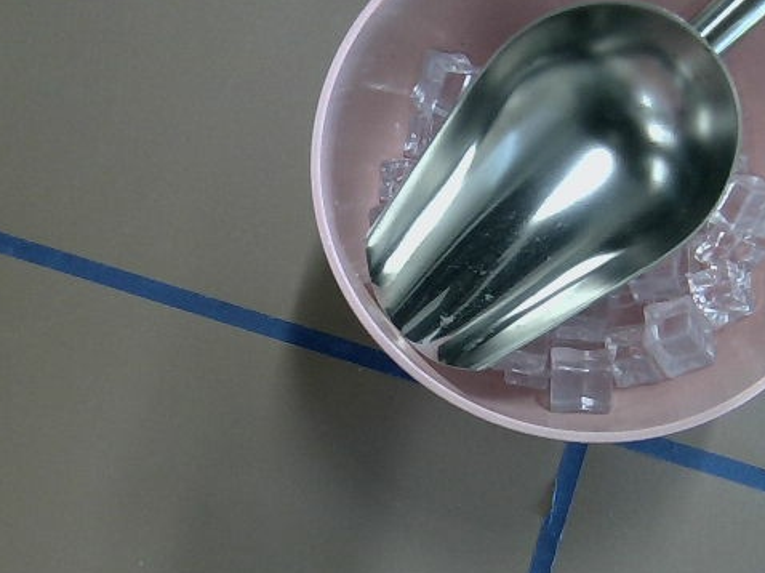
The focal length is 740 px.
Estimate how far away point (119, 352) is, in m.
0.357
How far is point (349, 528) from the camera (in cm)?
34.8
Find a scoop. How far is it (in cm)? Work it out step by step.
Pixel: (584, 156)
Edge pixels: (477, 78), (690, 234)
Size in pixels = sqrt((690 - 477)**2 + (234 - 78)**2) = 264 px
Real size ~ 9.8 cm
Depth = focal length * real size / size in pixels = 740 * 9.8 / 264 = 27.5 cm
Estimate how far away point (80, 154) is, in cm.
36.6
